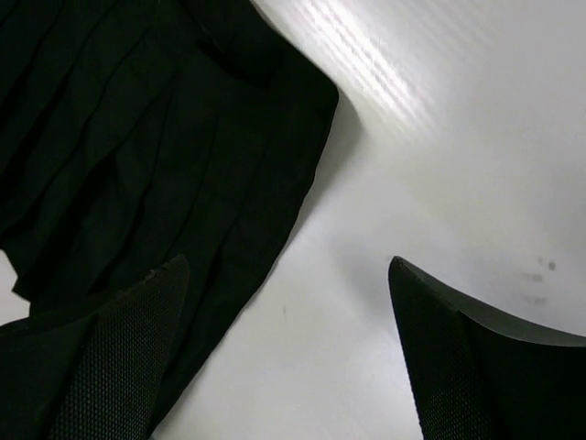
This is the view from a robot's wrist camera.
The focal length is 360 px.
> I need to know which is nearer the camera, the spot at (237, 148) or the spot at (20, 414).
the spot at (20, 414)
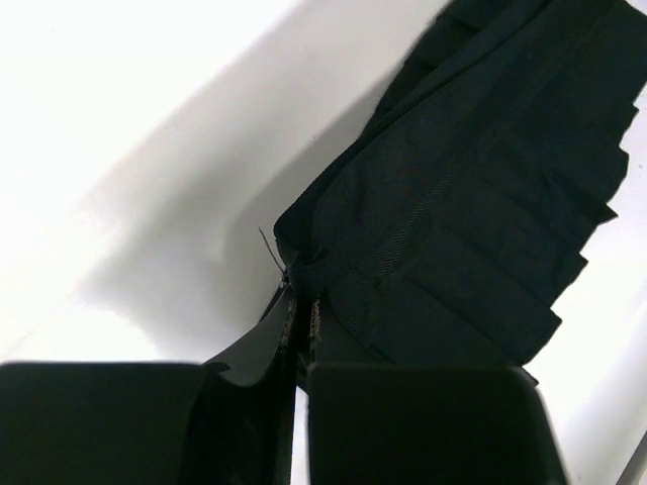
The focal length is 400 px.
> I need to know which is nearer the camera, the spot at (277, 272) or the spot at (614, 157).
the spot at (277, 272)
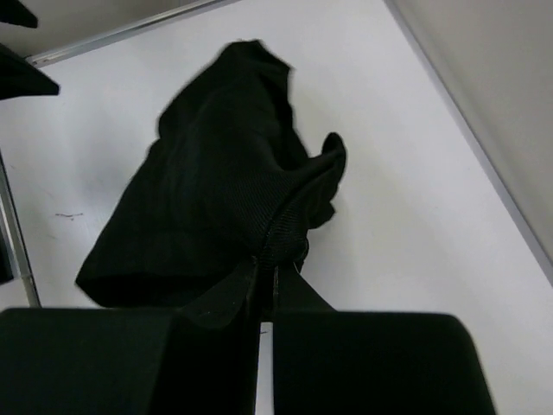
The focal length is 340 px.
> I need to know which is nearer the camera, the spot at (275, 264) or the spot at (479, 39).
the spot at (275, 264)
